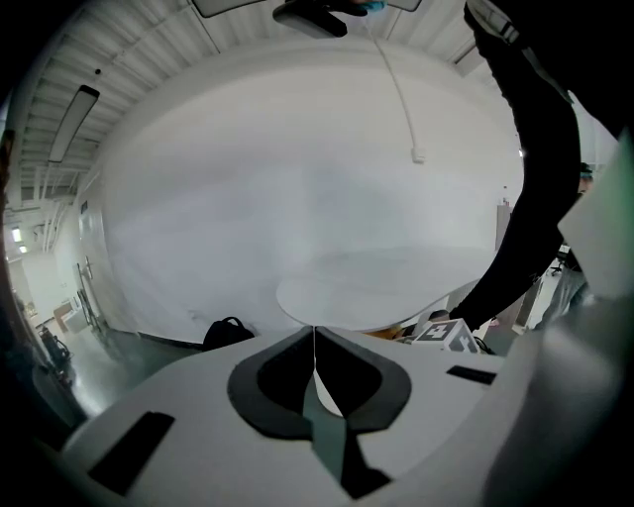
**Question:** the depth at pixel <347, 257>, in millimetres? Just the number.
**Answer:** 807

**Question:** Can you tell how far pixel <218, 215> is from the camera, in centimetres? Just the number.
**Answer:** 75.2

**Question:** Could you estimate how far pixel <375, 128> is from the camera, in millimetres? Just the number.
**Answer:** 656

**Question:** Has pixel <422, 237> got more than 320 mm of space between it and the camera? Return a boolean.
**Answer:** true

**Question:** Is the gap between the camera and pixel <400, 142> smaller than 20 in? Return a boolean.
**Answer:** false

